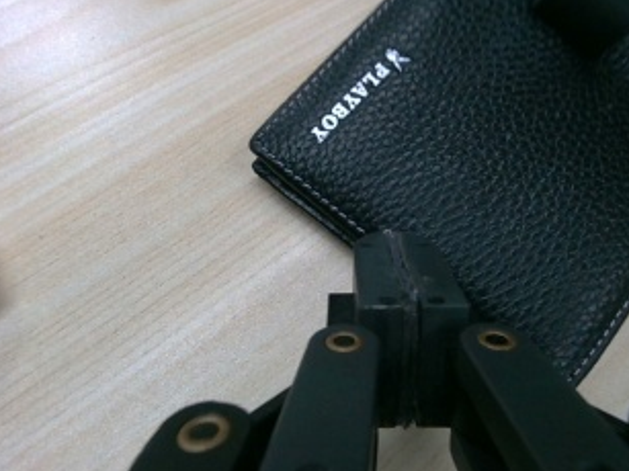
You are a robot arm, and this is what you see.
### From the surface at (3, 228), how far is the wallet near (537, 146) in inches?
5.8

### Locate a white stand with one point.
Not visible.

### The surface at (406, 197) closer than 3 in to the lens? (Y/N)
N.

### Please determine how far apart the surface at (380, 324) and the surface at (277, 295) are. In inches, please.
1.8

